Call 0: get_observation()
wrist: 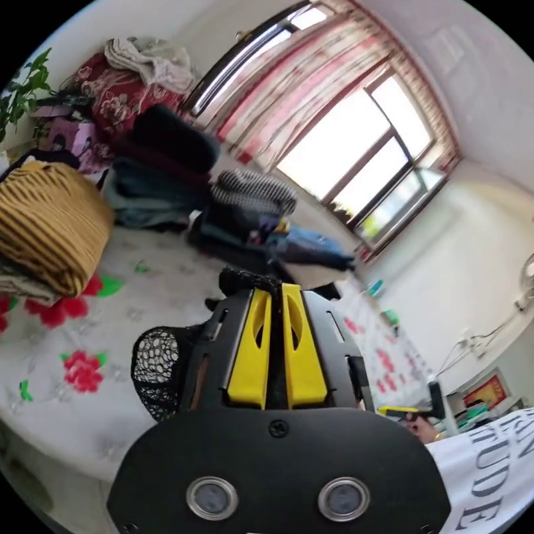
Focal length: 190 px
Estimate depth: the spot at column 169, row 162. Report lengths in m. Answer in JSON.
{"result_m": 0.6}
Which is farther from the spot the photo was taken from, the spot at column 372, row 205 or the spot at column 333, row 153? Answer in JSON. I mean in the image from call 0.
{"result": "spot at column 372, row 205"}
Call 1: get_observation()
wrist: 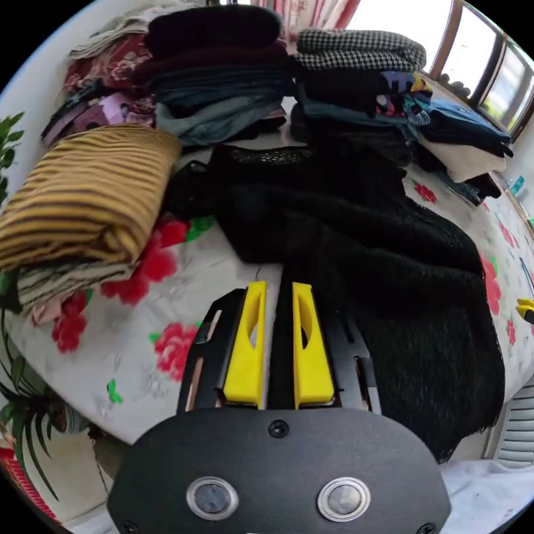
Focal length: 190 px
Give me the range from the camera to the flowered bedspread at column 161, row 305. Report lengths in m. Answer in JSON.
{"result_m": 0.3}
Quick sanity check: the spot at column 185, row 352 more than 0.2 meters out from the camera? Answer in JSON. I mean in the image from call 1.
{"result": true}
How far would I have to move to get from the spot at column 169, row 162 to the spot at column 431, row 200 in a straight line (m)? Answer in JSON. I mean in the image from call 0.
{"result_m": 3.4}
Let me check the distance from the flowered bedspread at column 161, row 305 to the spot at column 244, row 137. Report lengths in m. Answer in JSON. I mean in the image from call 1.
{"result_m": 0.6}
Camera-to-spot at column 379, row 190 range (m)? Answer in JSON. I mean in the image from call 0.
{"result_m": 2.6}
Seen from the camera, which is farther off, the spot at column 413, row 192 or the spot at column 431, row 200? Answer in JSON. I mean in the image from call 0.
{"result": "spot at column 413, row 192"}
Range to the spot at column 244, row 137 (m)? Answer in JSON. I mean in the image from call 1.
{"result_m": 0.6}
